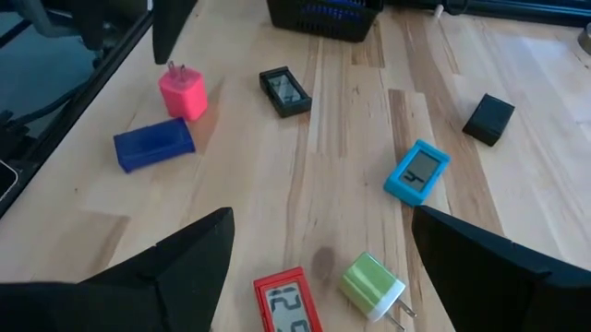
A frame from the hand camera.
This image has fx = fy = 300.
**Question:** What's the remaining forward stroke to the crowded red clock?
[A] 28.2cm
[B] 16.7cm
[C] 9.9cm
[D] 5.9cm
**Answer:** [D]

**Question:** Give the vertical distance between the gripper's pointing direction and the crowded red clock in the hand-mounted camera view.
[A] up 10.0cm
[B] down 10.0cm
**Answer:** [B]

**Question:** Horizontal alignment with the crowded red clock requires moving which way, left or right?
[A] right
[B] left
**Answer:** [B]

